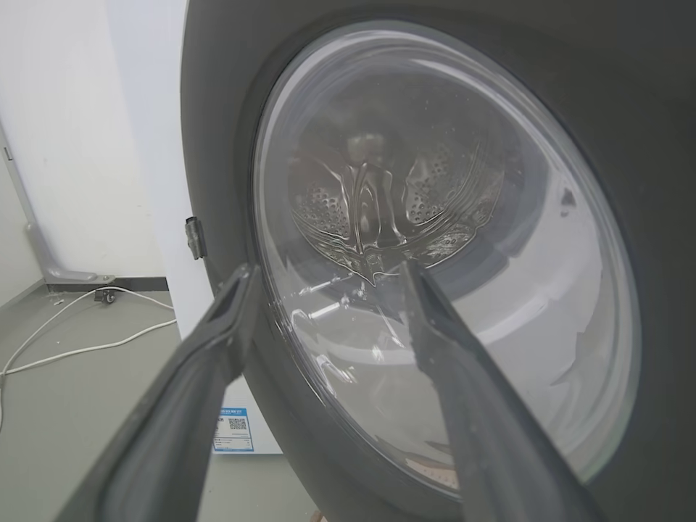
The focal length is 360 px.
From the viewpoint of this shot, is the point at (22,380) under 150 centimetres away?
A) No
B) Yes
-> B) Yes
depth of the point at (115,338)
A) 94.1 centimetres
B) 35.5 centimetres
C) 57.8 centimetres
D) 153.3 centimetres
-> A) 94.1 centimetres
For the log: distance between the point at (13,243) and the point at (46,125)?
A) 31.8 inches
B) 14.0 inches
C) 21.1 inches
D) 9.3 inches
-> B) 14.0 inches
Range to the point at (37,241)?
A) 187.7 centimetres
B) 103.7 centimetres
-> B) 103.7 centimetres
